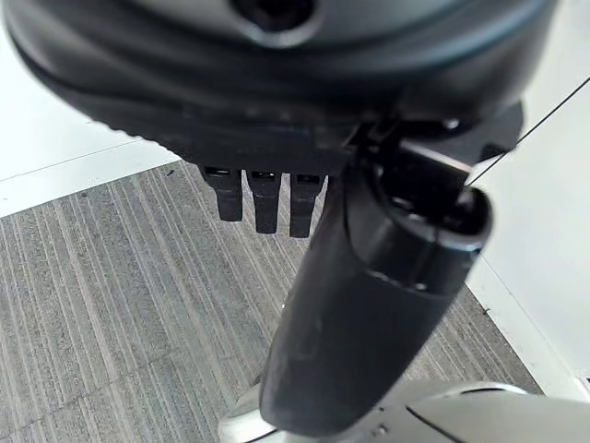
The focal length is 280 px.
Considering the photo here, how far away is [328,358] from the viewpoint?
7.5 centimetres

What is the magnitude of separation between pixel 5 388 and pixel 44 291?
194 millimetres

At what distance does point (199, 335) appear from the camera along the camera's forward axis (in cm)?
58.5

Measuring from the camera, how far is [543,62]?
0.382 metres

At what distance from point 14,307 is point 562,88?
104.4 cm

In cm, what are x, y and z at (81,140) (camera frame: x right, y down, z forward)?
(-44.7, -18.0, 55.6)

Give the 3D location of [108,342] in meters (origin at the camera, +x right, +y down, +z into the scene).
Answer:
(-0.410, 0.228, 0.579)

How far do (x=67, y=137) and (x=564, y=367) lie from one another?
3.565 ft

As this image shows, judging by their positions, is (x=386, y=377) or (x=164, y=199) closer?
(x=386, y=377)

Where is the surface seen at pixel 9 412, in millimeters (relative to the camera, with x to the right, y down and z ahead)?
(-576, 348, 524)

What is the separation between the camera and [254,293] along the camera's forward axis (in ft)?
2.058

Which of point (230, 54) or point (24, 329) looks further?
point (24, 329)

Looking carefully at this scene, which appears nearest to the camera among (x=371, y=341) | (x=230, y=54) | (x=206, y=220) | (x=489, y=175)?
(x=230, y=54)

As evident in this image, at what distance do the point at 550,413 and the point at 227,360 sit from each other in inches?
22.92

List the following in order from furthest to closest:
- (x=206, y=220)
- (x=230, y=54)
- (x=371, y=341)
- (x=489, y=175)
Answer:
1. (x=206, y=220)
2. (x=489, y=175)
3. (x=371, y=341)
4. (x=230, y=54)

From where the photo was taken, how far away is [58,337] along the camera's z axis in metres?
0.574

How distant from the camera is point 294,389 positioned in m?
0.084

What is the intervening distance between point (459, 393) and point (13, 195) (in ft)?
2.734

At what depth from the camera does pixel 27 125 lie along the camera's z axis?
477 millimetres

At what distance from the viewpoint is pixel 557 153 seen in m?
0.418

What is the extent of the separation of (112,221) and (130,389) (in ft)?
1.186

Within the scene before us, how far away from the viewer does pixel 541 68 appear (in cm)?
38.7

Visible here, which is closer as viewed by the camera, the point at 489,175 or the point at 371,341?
the point at 371,341
